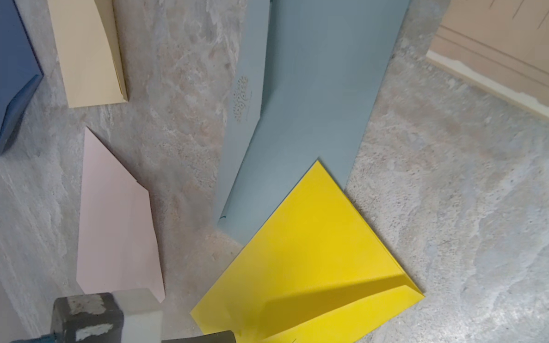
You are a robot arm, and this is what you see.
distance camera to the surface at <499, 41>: 14.4 centimetres
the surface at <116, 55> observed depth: 33.7 centimetres
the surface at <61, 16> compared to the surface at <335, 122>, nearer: the surface at <335, 122>
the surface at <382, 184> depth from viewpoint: 19.1 centimetres
